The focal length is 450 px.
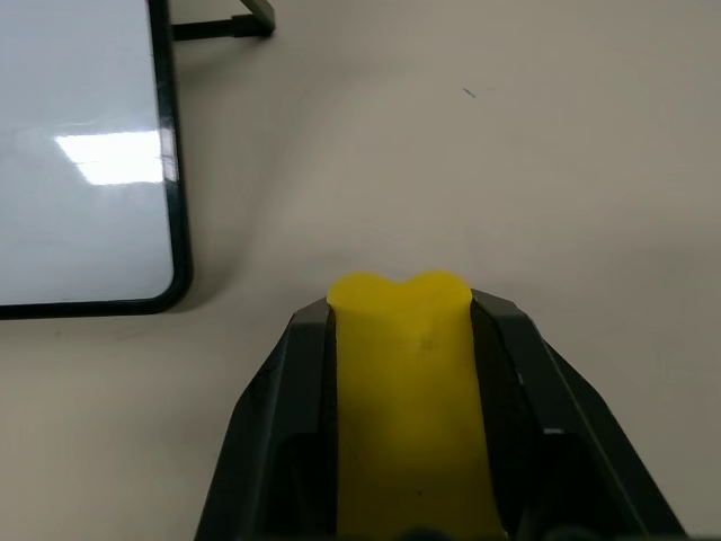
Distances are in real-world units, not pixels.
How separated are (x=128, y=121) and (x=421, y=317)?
0.077 metres

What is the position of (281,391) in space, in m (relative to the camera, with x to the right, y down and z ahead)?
(-0.011, 0.018, 0.065)

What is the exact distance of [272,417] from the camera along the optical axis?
6.2cm

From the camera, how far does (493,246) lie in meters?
0.118

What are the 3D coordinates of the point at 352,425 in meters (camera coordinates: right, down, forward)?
(0.000, 0.028, 0.081)

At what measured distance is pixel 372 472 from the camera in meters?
0.077

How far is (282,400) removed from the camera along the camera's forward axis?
6.3 centimetres

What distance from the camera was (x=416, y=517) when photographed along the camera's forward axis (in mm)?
73

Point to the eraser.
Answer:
(403,382)

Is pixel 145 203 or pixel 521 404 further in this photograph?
pixel 145 203

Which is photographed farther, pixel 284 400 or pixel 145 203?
pixel 145 203

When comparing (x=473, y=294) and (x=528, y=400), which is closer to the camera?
(x=528, y=400)

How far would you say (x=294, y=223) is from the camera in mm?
117

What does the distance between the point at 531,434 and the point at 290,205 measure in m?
0.080

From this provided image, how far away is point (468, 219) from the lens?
0.393ft

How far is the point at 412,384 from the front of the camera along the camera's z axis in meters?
0.083

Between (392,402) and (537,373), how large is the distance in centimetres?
2.8
